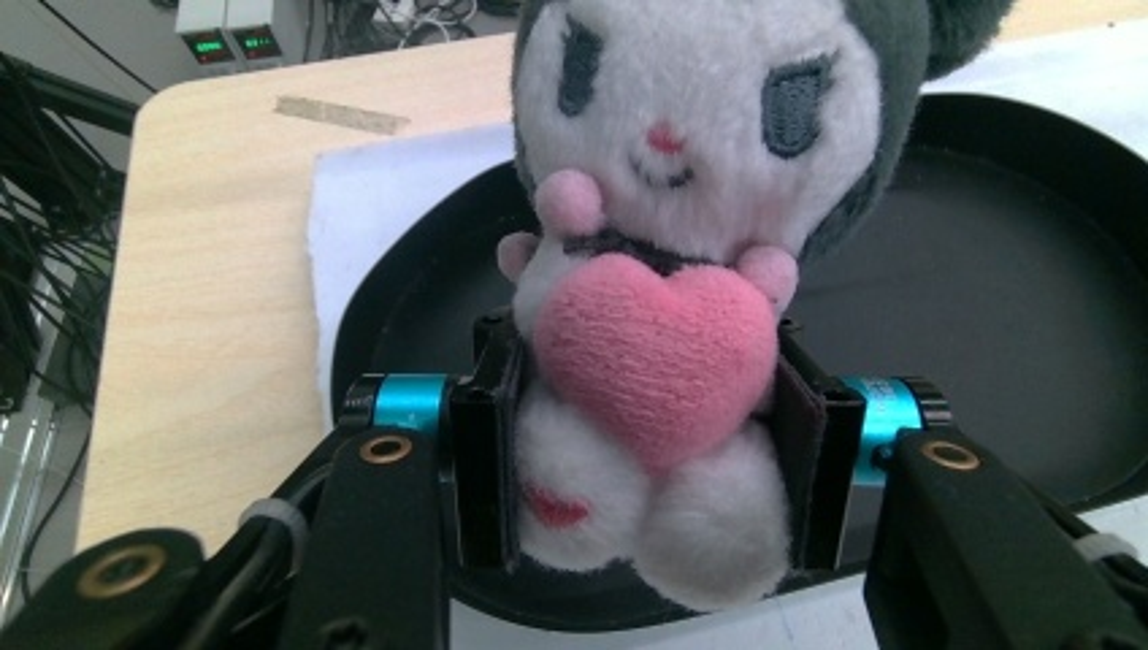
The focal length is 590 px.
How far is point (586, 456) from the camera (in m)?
0.081
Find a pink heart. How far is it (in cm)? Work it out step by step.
Location: (656, 350)
Endpoints: (576, 271), (746, 414)
Size in the image = sqrt((746 - 576)^2 + (414 - 271)^2) = 222 px
Physical size: about 3.1 cm
Depth = focal length * physical size / size in the image = 590 * 3.1 / 222 = 8.2 cm
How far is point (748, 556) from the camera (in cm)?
7.9
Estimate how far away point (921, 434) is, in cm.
7.6
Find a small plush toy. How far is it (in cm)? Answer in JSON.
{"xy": [678, 285], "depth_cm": 8.2}
